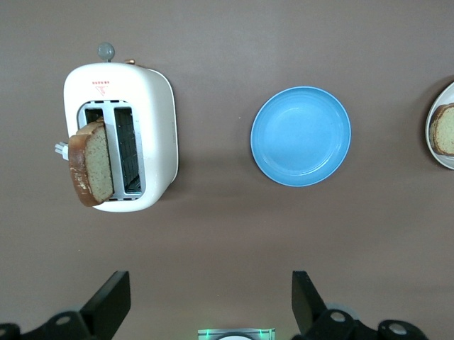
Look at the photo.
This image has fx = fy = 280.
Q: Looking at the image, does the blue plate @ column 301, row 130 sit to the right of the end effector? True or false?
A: True
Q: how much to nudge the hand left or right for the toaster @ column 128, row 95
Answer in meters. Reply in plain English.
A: Seen from the wrist camera, the toaster @ column 128, row 95 is offset from the fingertips by 0.130 meters left.
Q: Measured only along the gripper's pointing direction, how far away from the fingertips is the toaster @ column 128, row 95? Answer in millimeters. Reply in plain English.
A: Along the gripper's pointing direction, the toaster @ column 128, row 95 lies ahead of the fingertips by 231 millimeters.
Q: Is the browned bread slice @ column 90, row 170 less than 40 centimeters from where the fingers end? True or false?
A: True
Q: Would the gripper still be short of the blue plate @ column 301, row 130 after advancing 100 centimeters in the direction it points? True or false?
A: False
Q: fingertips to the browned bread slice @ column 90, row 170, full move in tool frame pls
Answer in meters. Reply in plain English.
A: Measured from the fingertips in the tool frame, the browned bread slice @ column 90, row 170 lies 0.167 meters left, 0.049 meters up and 0.189 meters forward.
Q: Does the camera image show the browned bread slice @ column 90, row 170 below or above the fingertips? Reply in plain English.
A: The browned bread slice @ column 90, row 170 appears above the fingertips in the camera image.
